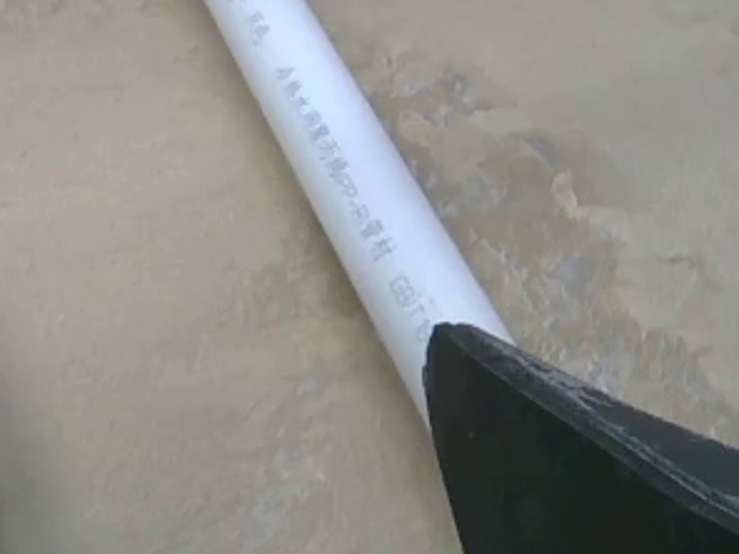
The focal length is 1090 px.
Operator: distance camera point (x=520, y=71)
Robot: Roughly 32.5 cm.
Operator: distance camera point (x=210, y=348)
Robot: Roughly 26.0 cm.
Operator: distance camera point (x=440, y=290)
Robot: Roughly 24.5 cm.
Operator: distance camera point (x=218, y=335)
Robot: Roughly 26.3 cm.
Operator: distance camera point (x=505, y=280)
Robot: Roughly 28.3 cm.
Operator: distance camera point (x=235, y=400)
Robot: Roughly 25.4 cm.
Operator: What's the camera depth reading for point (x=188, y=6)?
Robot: Roughly 32.4 cm.
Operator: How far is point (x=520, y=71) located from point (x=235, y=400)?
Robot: Roughly 13.5 cm.
